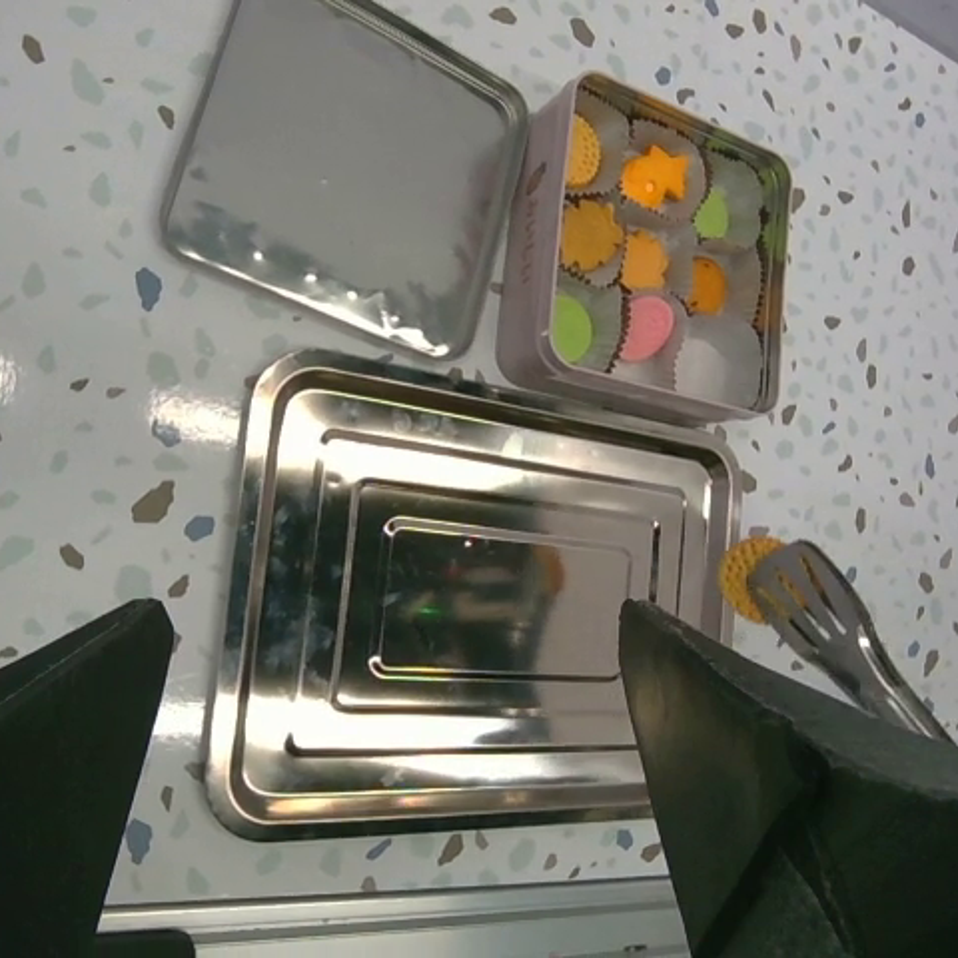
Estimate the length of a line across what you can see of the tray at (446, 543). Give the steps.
Real size ≈ 25.6 cm
Opposite edges: (449, 827), (506, 392)
Apparent size = √((506 - 449)² + (827 - 392)²) = 439 px
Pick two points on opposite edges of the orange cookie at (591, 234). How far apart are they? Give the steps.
Real size ≈ 4.0 cm
Opposite edges: (591, 200), (591, 268)
Apparent size = 268 - 200 = 68 px
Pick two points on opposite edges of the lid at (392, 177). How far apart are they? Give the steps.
Real size ≈ 18.3 cm
Opposite edges: (202, 106), (501, 218)
Apparent size = √((501 - 202)² + (218 - 106)²) = 319 px
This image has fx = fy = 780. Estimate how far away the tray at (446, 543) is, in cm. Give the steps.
Distance from the camera = focal length × real size / apparent size = 780 × 25.6 / 439 = 45.5 cm
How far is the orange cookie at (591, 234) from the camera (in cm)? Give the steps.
Distance from the camera = focal length × real size / apparent size = 780 × 4.0 / 68 = 45.9 cm
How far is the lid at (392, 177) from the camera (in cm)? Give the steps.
Distance from the camera = focal length × real size / apparent size = 780 × 18.3 / 319 = 44.7 cm
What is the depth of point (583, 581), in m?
0.50
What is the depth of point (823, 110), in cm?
62.2
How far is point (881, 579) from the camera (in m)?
0.63
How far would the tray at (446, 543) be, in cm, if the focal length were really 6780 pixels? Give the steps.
Distance from the camera = focal length × real size / apparent size = 6780 × 25.6 / 439 = 395.4 cm
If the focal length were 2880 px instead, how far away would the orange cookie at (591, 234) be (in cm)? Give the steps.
Distance from the camera = focal length × real size / apparent size = 2880 × 4.0 / 68 = 169.4 cm
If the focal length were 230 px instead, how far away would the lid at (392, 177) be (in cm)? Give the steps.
Distance from the camera = focal length × real size / apparent size = 230 × 18.3 / 319 = 13.2 cm
